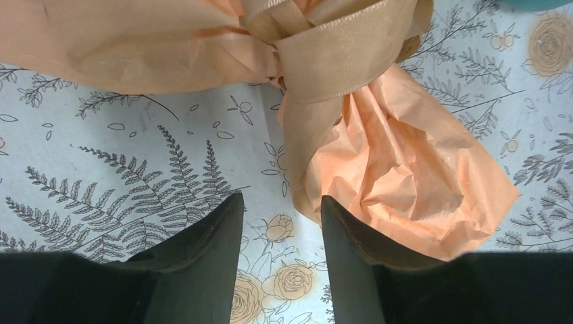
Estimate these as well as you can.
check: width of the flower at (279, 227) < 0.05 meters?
Yes.
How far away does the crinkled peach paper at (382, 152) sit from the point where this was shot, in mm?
Approx. 146 millimeters.
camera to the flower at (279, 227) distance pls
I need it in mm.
Approx. 188 millimeters.
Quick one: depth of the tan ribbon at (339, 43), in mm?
Approx. 94 millimeters.
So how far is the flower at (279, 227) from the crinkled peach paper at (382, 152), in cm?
Approx. 8.2 centimeters.
